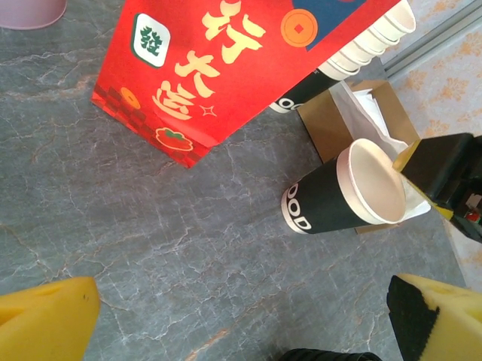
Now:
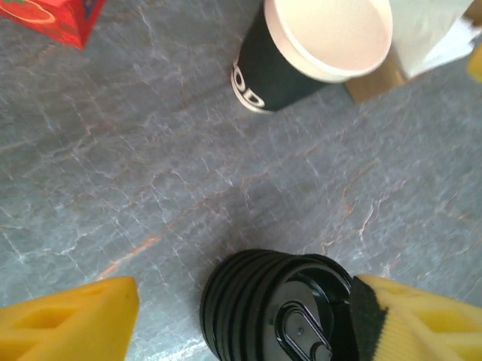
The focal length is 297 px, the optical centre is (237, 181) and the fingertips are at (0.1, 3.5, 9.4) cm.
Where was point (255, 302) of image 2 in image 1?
out of view
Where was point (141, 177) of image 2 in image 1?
[220, 275]
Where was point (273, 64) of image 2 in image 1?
[335, 205]
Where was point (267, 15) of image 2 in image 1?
[340, 176]
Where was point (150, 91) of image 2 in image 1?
[230, 206]
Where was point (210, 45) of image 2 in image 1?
[268, 178]
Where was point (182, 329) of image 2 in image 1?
out of view
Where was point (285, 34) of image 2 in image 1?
[354, 190]
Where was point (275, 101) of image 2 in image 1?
[320, 228]
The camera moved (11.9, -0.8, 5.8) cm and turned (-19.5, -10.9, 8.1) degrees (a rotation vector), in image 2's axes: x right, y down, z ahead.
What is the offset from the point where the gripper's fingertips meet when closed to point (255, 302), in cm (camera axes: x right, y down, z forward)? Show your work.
Match in image 1: out of view, so can't triangulate
Estimated depth ≈ 16.2 cm
Right of the camera = (x - centre x) × depth / focal length = (255 - 237) × 16.2 / 297 = 1.0 cm
Down from the camera = (y - centre y) × depth / focal length = (302 - 181) × 16.2 / 297 = 6.6 cm
Offset = (right, down, depth) - fingertips = (1.0, 6.6, 16.2) - (0.1, 3.5, 9.4) = (0.9, 3.1, 6.8) cm
Between the fingers? no
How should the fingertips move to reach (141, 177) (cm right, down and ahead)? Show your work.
Match in image 1: (220, 275)
Lens distortion: small
With the camera's turn undone = (220, 275) rotated by (19.5, 10.9, -8.1) degrees = (283, 169)
Parallax in x = 283 - 141 = 142 px
Pixels from centre = 283 - 237 = 46 px
Depth = (focal length × move right - pixels from centre × move ahead) / parallax = (297 × 11.9 - 46 × 5.8) / 142 = (3534.3 - 266.8) / 142 = 3267.5 / 142 = 23.0 cm
Right of the camera = (x - centre x) × depth / focal length = (141 - 237) × 23.0 / 297 = -7.4 cm
Down from the camera = (y - centre y) × depth / focal length = (177 - 181) × 23.0 / 297 = -0.3 cm
Offset = (right, down, depth) - fingertips = (-7.4, -0.3, 23.0) - (0.1, 3.5, 9.4) = (-7.5, -3.8, 13.6) cm
Between the fingers? no
